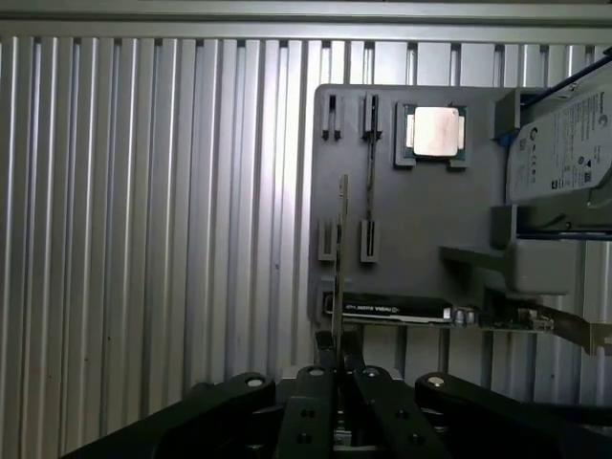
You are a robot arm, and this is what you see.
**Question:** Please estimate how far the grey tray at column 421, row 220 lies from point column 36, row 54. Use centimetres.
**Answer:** Around 40.1 cm.

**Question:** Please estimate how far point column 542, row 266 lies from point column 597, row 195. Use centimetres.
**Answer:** Around 6.7 cm.

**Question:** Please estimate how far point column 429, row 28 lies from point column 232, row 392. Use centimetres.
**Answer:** Around 36.4 cm.

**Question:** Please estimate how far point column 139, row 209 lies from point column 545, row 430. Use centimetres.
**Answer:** Around 35.1 cm.

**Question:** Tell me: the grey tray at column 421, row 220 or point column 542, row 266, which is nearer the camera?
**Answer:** Point column 542, row 266.

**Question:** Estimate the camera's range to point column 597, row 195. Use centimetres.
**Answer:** Around 22.1 cm.

